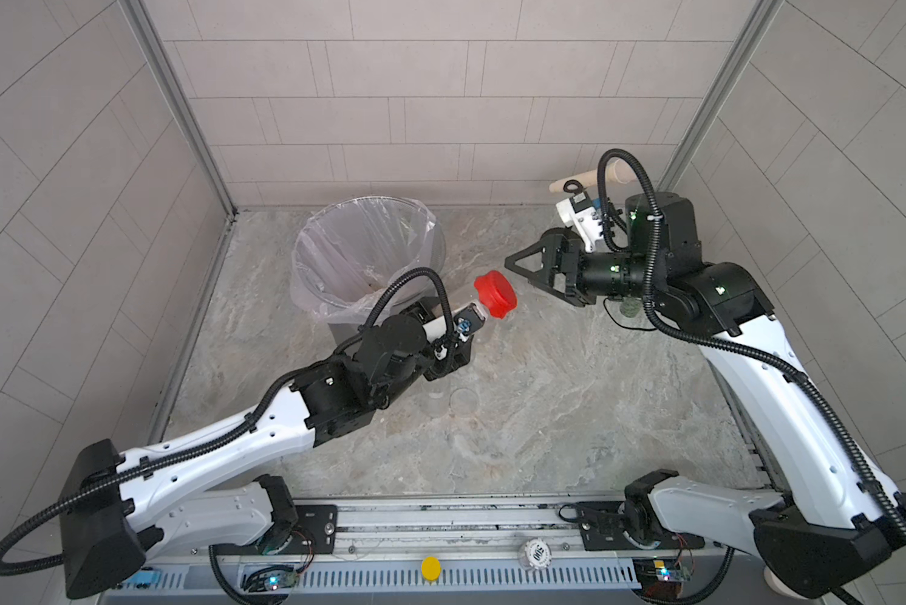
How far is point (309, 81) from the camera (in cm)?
98.1
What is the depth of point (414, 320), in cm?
53.9
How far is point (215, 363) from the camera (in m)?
0.93
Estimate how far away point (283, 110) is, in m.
1.04
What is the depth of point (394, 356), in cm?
50.1
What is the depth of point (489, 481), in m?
0.80
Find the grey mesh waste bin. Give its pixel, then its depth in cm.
(347, 253), 89.5 cm
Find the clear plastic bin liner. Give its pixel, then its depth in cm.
(345, 253), 88.9 cm
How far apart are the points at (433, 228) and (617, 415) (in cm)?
51.3
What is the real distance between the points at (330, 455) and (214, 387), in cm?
28.0
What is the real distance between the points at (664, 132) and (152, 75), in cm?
116.0
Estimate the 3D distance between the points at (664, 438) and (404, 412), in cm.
49.5
